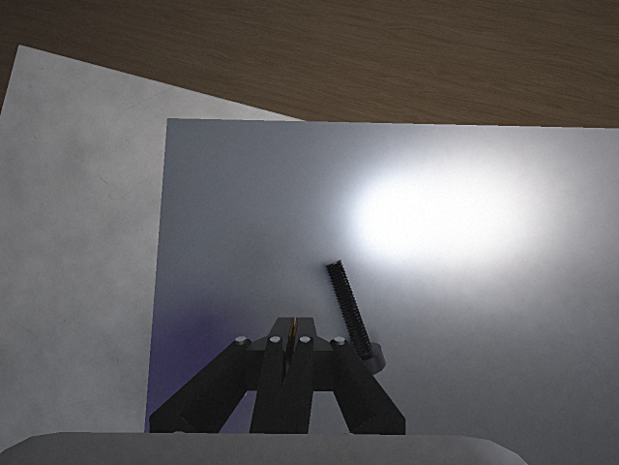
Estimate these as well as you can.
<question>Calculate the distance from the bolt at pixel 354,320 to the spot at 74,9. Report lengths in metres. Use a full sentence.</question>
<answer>The Euclidean distance from the bolt at pixel 354,320 to the spot at 74,9 measures 1.778 meters.</answer>
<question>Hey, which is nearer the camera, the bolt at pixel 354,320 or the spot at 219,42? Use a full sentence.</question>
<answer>For the bolt at pixel 354,320 versus the spot at 219,42, closer to the camera is the bolt at pixel 354,320.</answer>
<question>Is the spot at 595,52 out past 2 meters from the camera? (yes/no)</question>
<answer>No.</answer>
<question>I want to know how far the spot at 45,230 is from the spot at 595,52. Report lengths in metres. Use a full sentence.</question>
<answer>The real-world distance between the spot at 45,230 and the spot at 595,52 is approximately 1.528 meters.</answer>
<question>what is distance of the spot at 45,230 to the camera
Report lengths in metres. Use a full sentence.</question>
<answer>The depth of the spot at 45,230 is 0.279 meters.</answer>
